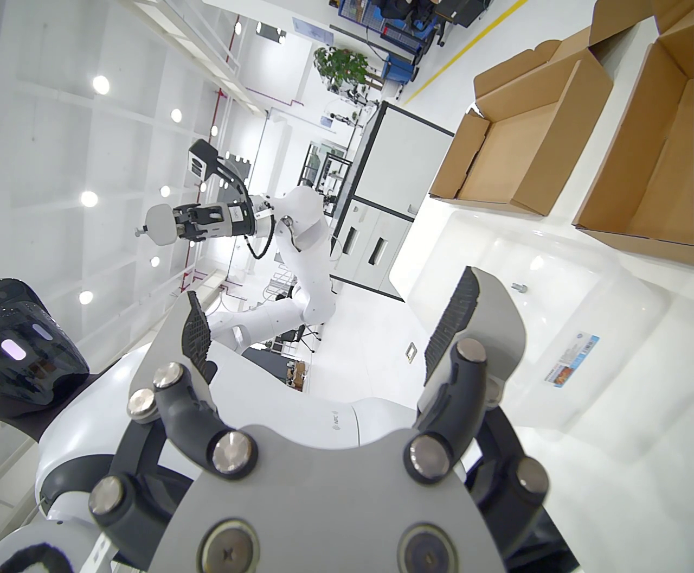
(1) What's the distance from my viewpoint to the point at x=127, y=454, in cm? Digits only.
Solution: 6.3
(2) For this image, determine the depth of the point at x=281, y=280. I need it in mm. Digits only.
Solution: 5834
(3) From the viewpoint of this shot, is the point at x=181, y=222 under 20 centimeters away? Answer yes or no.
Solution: No
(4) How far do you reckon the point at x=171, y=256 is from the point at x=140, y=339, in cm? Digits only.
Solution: 178.1
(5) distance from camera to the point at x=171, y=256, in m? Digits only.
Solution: 5.420
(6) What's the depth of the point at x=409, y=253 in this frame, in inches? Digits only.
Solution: 33.3
